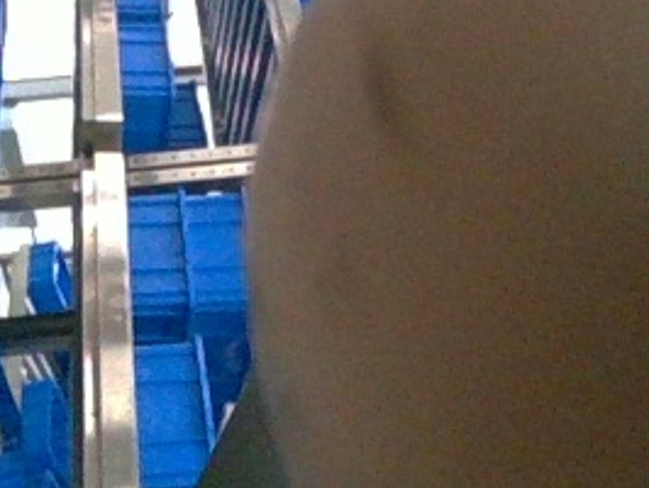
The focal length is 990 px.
Does the spot at 613,86 lie beyond 9.5 centimetres of the camera? Nope
I'd like the distance from the camera to the spot at 415,345. I need it in centimeters. Tell me briefly. The range from the camera to the spot at 415,345 is 6.4 centimetres.
Let me check the distance from the spot at 325,340 to the spot at 494,142. I need it in centimeters. Tell me briefly. The straight-line distance between the spot at 325,340 and the spot at 494,142 is 1.9 centimetres.
How far is the spot at 398,3 from where the picture was taken in centimeters? Tell me briefly. Measured from the camera, the spot at 398,3 is 6.6 centimetres away.
For this image, determine the depth of the spot at 318,167. I need it in centimeters. Tell me briefly. The camera is separated from the spot at 318,167 by 7.0 centimetres.
Depth reading at the spot at 325,340 in centimeters? Tell me briefly. Along the camera's viewing axis, the spot at 325,340 is 7.0 centimetres out.
What's the distance from my viewpoint to the spot at 498,113 in centimeters? Tell me briefly. The distance between the lens and the spot at 498,113 is 6.0 centimetres.
